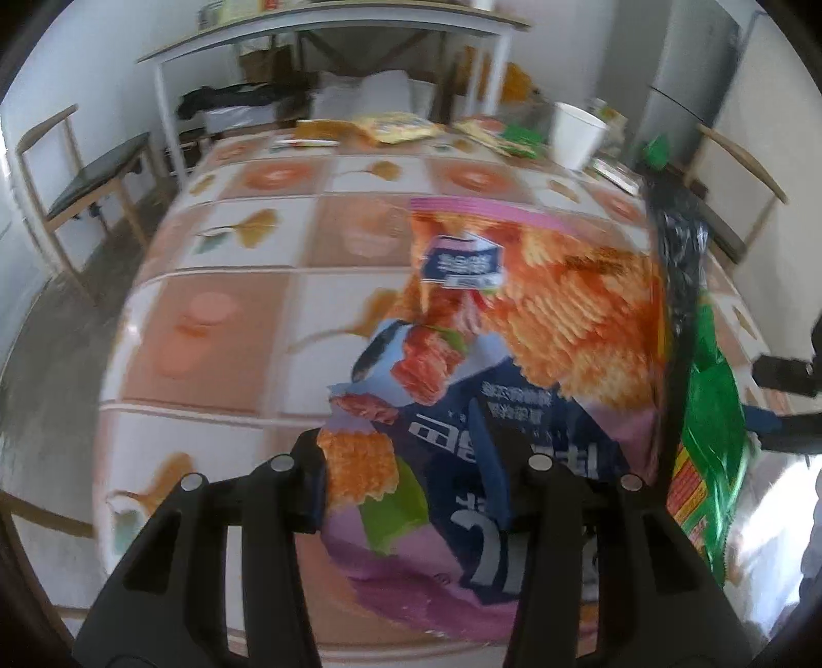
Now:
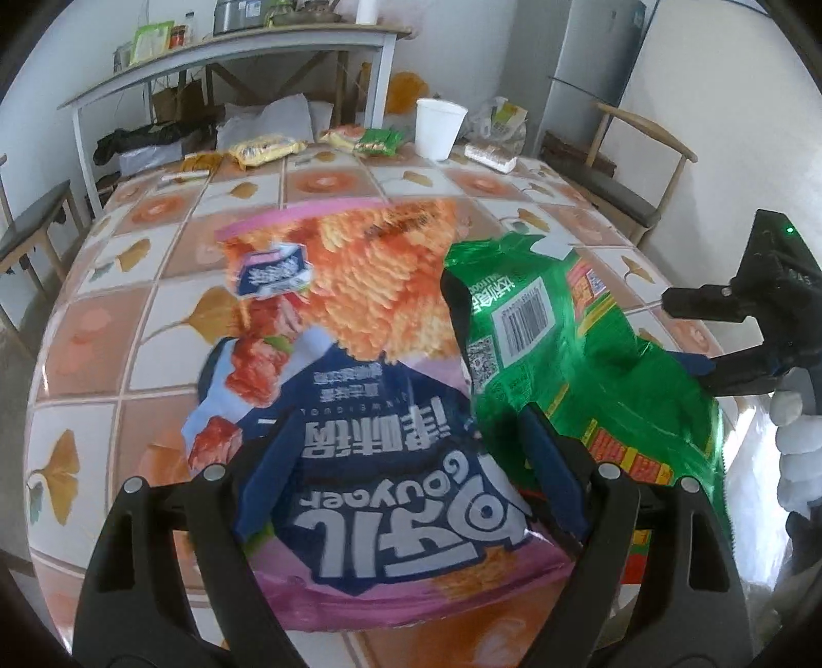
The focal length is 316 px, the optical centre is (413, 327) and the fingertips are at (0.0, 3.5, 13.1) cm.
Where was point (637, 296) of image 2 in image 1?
[744, 352]
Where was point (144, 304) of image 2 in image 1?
[283, 296]
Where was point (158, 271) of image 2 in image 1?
[296, 255]
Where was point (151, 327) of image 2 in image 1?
[300, 329]
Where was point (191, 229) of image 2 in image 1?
[331, 208]
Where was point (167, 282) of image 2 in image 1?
[312, 272]
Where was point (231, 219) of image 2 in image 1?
[380, 203]
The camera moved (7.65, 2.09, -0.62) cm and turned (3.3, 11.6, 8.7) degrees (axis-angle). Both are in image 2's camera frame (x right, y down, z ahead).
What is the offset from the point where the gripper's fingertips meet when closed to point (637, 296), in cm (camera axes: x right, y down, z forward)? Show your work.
Match in image 1: (744, 352)
Lens distortion: too large to triangulate
Depth ~ 25.3 cm
Right of the camera ~ 22.0 cm
Down from the camera ~ -3.0 cm
Offset = (right, down, depth) - fingertips = (22.0, -3.0, 25.3) - (0.0, 3.5, 13.1) = (22.0, -6.5, 12.2) cm
Between the fingers? no
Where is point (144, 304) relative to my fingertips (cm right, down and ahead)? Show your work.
Match in image 1: (283, 296)
Lens distortion: too large to triangulate
Depth ~ 15.6 cm
Right of the camera ~ -18.3 cm
Down from the camera ~ -1.5 cm
Offset = (right, down, depth) - fingertips = (-18.3, -1.5, 15.6) - (0.0, 3.5, 13.1) = (-18.3, -5.0, 2.5) cm
Between the fingers? no
